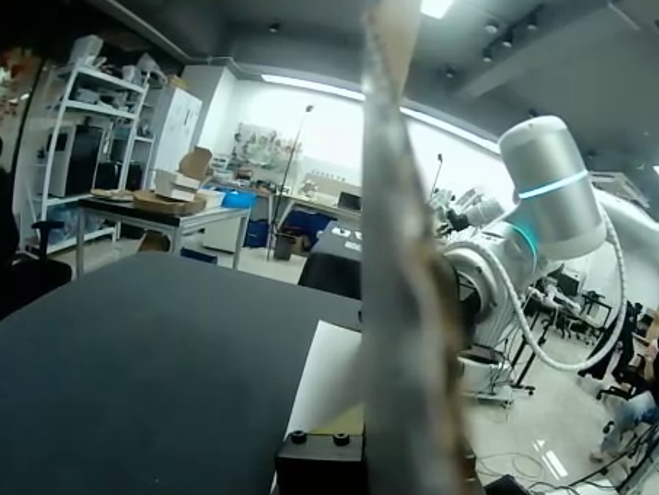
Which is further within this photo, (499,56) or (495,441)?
(499,56)

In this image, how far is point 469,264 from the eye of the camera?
313 mm

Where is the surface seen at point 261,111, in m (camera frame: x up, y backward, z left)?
(2.214, -4.531, 1.148)

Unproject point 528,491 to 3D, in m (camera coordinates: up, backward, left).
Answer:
(-1.027, -0.783, -0.833)

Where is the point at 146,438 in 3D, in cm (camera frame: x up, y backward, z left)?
(-16.5, -20.8, 18.2)

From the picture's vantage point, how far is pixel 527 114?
398.5 centimetres

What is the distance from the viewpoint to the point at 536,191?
30.0cm

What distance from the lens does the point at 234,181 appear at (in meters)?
4.439

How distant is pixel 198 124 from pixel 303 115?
162.8cm

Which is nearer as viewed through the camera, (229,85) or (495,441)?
(495,441)

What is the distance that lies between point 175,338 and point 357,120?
4.790m

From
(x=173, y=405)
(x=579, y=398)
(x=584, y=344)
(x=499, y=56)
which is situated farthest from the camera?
(x=584, y=344)

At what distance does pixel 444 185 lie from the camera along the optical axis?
478.4 cm

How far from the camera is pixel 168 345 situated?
0.365m

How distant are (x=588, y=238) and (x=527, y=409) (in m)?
1.984

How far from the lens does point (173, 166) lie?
143.80 inches

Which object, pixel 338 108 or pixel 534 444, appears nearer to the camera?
pixel 534 444

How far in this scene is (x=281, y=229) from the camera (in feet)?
13.779

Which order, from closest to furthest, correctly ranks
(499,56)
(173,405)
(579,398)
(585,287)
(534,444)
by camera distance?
1. (173,405)
2. (534,444)
3. (579,398)
4. (499,56)
5. (585,287)

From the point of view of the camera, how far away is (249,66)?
3.891 meters

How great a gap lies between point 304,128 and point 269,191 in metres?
1.199

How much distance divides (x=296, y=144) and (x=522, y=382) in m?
4.306

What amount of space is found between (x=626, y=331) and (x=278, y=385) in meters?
3.171
